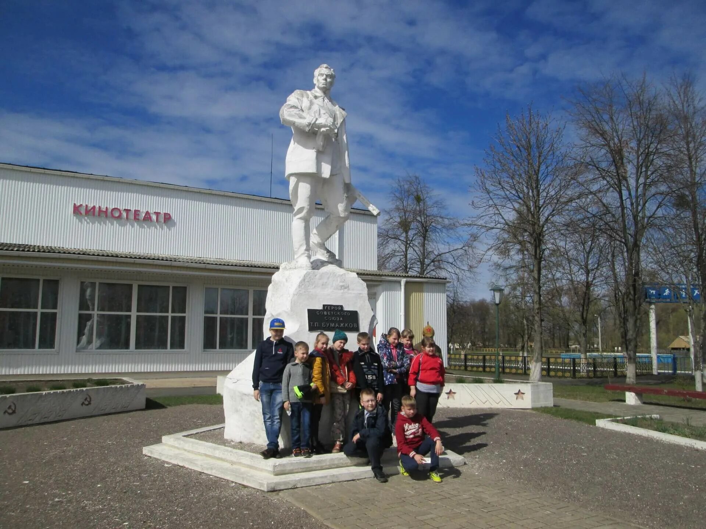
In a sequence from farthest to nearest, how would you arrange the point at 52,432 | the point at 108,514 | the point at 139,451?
1. the point at 52,432
2. the point at 139,451
3. the point at 108,514

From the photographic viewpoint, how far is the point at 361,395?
20.1ft

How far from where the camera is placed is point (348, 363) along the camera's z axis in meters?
6.58

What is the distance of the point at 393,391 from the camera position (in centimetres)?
712

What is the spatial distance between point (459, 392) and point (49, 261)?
1203 centimetres

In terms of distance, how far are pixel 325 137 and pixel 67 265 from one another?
12106mm

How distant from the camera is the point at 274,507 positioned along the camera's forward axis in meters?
5.00

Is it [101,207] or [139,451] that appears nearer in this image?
[139,451]

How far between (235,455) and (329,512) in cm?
163

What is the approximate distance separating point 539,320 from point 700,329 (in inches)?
181

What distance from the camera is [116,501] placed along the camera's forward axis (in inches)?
203

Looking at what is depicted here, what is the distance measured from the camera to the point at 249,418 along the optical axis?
6770 mm

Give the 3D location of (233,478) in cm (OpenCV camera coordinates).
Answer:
(-116, 208, 575)

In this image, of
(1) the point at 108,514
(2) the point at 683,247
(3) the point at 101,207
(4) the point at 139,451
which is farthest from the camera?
(3) the point at 101,207

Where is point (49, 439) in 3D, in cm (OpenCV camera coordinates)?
(-419, 242, 816)

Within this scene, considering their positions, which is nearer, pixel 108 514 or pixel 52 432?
pixel 108 514

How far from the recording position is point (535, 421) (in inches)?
405

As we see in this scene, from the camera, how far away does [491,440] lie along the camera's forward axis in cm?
827

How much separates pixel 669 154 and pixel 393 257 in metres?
17.6

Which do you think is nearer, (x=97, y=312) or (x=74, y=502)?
(x=74, y=502)

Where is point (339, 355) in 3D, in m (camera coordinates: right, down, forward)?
(-0.15, 1.02, 6.61)

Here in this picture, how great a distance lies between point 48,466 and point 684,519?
20.8 ft

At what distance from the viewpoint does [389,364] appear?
278 inches
